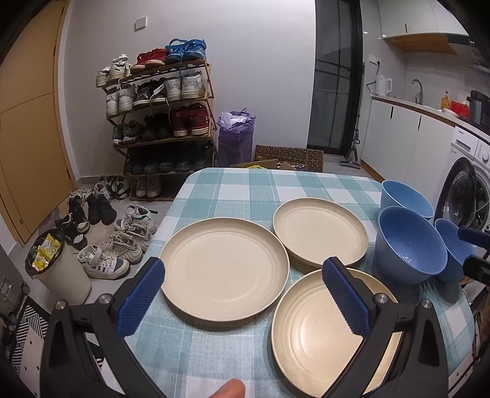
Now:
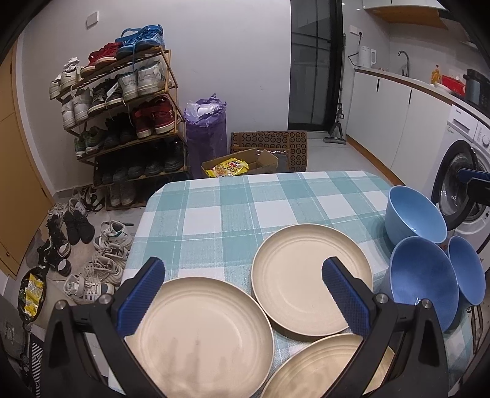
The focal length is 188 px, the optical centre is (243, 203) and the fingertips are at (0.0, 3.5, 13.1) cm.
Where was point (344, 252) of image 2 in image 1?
[346, 222]
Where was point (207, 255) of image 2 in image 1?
[236, 212]
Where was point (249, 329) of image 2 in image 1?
[268, 260]
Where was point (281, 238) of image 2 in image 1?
[295, 205]
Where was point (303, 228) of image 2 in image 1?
[313, 202]
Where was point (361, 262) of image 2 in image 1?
[359, 228]
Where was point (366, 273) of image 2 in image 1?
[363, 236]
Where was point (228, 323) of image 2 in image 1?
[251, 255]
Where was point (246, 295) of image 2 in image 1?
[269, 233]
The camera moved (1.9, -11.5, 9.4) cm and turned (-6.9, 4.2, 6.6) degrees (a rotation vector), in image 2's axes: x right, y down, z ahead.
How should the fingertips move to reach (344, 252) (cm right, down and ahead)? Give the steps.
In image 1: (346, 222)
Lens distortion: too large to triangulate
Estimated depth ≈ 29.0 cm
Right of the camera ≈ 17.9 cm
Down from the camera ≈ 8.7 cm
Offset = (right, down, depth) - fingertips = (17.9, 8.7, 29.0) - (0.0, 3.5, 13.1) = (17.9, 5.2, 15.9) cm
Between the fingers? no
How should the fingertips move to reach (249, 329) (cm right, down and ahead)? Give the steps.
In image 1: (268, 260)
Lens distortion: too large to triangulate
Estimated depth ≈ 20.7 cm
Right of the camera ≈ 0.8 cm
Down from the camera ≈ 16.6 cm
Offset = (right, down, depth) - fingertips = (0.8, 16.6, 20.7) - (0.0, 3.5, 13.1) = (0.8, 13.1, 7.6) cm
Between the fingers? no
